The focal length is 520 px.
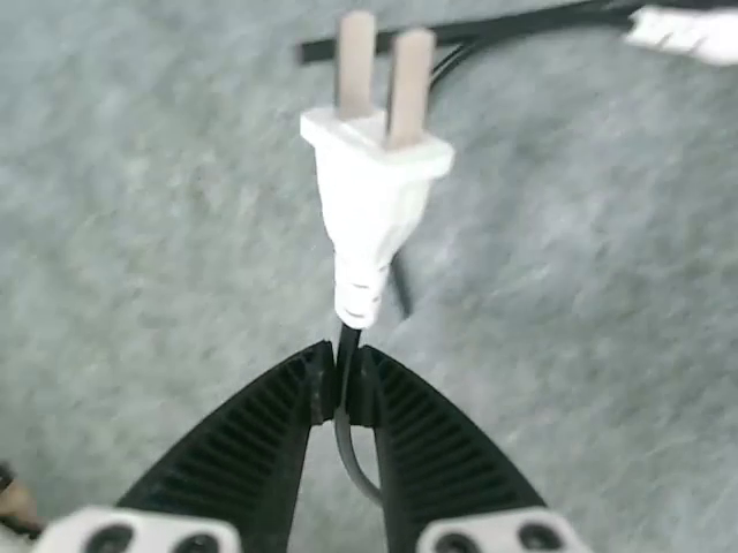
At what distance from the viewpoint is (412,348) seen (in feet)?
0.608

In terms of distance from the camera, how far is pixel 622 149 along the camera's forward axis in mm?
150

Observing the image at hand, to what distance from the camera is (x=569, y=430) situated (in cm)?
20.0

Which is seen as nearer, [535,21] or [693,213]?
[535,21]

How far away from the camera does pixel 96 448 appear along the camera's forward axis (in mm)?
217

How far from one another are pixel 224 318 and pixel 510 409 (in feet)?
0.363

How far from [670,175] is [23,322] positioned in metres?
0.222

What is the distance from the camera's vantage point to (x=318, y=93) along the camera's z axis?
0.479 feet

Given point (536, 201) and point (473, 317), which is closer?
point (536, 201)

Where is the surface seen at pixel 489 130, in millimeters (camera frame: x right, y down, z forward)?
(31, -42, 149)

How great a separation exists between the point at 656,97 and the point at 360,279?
0.326 feet

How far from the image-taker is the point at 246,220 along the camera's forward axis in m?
0.166

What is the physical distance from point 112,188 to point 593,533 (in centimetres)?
23.4

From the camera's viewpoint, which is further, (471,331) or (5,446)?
(5,446)

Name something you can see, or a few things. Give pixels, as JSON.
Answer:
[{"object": "prongs", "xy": [408, 90]}, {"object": "white plug", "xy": [370, 195]}, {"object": "black cord", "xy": [351, 455]}]

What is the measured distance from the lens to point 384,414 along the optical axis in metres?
0.107

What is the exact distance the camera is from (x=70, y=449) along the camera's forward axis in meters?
0.218

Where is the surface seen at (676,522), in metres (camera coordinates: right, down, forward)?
(0.126, 0.105, 0.221)
